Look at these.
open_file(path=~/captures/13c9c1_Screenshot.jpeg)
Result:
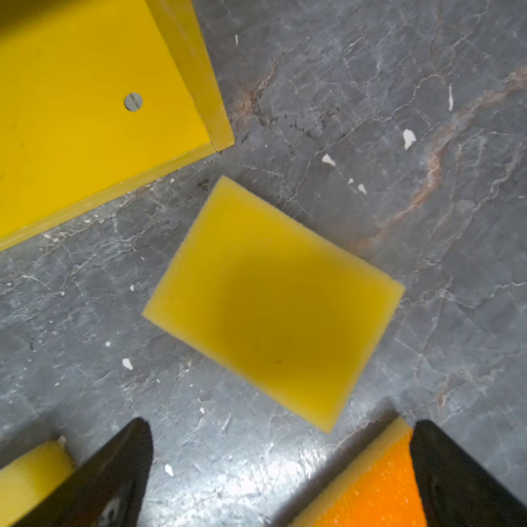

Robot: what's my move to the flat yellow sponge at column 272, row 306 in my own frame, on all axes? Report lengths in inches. Left 0.3 inches, up 0.4 inches, forward 2.1 inches.
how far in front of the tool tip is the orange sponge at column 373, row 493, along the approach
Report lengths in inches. 0.7 inches.
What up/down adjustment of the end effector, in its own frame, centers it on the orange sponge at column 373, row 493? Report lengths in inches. Down 2.5 inches.
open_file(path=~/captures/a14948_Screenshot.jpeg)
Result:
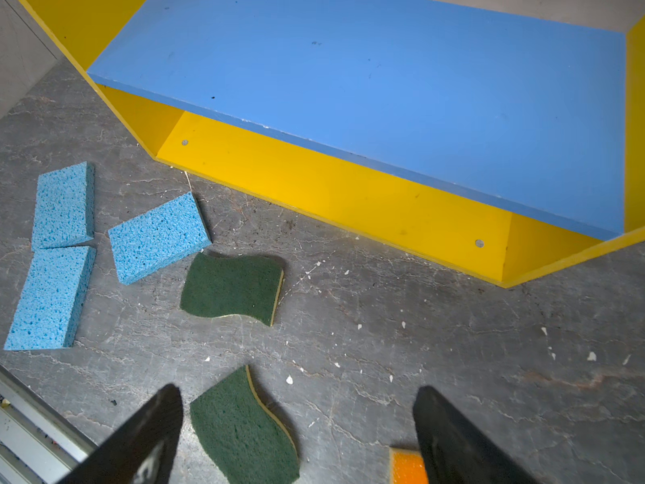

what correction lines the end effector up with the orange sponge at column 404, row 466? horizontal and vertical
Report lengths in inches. Right 3.8 inches, down 8.0 inches.
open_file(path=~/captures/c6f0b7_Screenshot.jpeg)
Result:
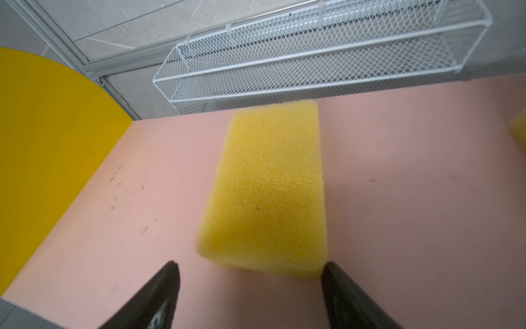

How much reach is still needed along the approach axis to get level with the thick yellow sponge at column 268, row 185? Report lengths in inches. 1.2 inches.
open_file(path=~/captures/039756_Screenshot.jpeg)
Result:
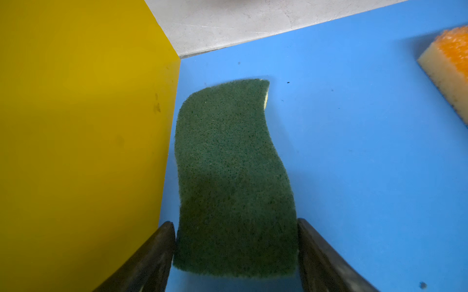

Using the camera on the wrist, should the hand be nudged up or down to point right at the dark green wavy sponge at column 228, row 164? Up.
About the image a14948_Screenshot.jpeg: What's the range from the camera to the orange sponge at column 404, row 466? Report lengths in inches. 10.0 inches.
